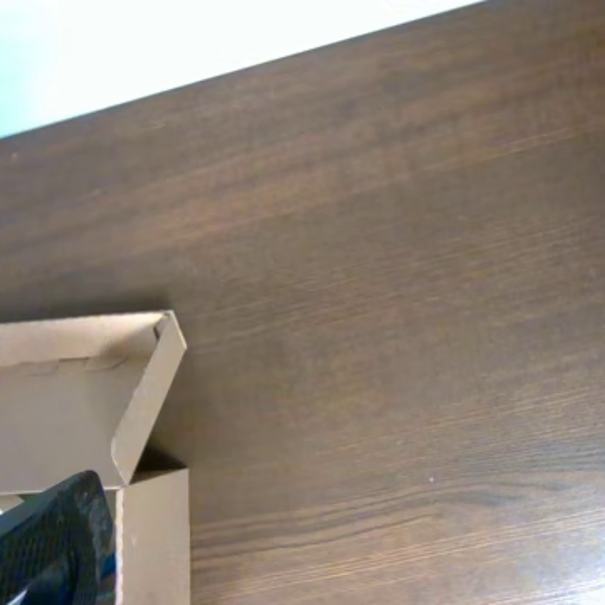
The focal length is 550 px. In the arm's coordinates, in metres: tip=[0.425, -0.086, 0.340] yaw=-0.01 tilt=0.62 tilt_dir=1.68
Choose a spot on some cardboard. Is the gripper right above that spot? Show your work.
Cardboard: at (24, 405)
Where the gripper would land: (415, 423)
Error right in the picture: about -0.301 m
Error up in the picture: about 0.010 m
Picture right, in the arm's axes = (cos(yaw), sin(yaw)) = (cos(-0.01), sin(-0.01)) = (1.000, -0.010)
Picture up, in the arm's axes = (-sin(yaw), cos(yaw)) = (0.010, 1.000)
Move = error right * picture right + error up * picture up = -0.301 * (1.000, -0.010) + 0.010 * (0.010, 1.000) = (-0.301, 0.013) m
New position = tip + move = (0.425, -0.086) + (-0.301, 0.013) = (0.124, -0.073) m
Length of the move = sqrt((-0.301)^2 + 0.013^2) = 0.301 m
Lined up (within 0.02 m)? 0.301 >= 0.02, so no
